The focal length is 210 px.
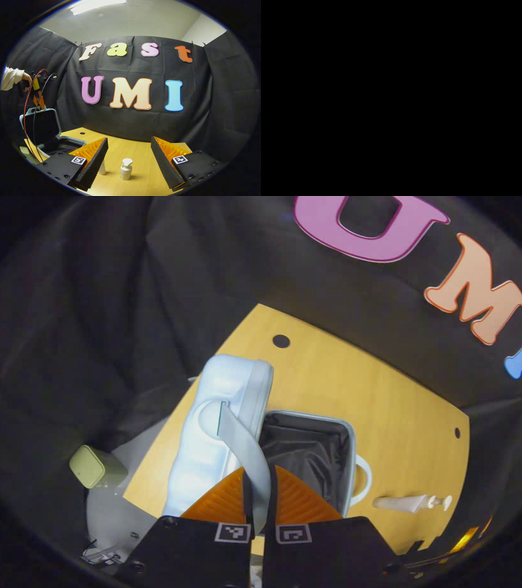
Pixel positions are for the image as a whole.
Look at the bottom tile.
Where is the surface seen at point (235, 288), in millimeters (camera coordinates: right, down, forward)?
(-89, -402, 610)

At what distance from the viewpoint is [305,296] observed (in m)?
0.535

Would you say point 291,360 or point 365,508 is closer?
point 365,508

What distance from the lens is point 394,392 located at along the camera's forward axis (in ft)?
1.874

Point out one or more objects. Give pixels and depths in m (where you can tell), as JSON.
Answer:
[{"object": "wooden table", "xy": [367, 396], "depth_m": 0.549}, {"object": "white tube", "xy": [405, 502], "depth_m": 0.297}, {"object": "pale green box", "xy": [96, 466]}]

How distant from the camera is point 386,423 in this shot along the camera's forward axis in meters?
0.515

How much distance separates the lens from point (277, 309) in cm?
65.4

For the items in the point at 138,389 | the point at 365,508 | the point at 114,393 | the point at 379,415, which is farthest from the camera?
the point at 138,389

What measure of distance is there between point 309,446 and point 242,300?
23.05 inches

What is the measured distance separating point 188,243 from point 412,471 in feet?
3.457

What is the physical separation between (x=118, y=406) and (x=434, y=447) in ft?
4.304

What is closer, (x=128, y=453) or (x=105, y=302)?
(x=105, y=302)

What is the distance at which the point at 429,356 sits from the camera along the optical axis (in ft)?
1.596

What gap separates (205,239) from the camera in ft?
1.382

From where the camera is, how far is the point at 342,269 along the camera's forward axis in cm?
39.0

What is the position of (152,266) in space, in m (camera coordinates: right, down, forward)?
(-0.369, -0.472, 0.485)

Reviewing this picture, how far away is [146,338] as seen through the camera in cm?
70.4

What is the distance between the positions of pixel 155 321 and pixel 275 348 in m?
0.505
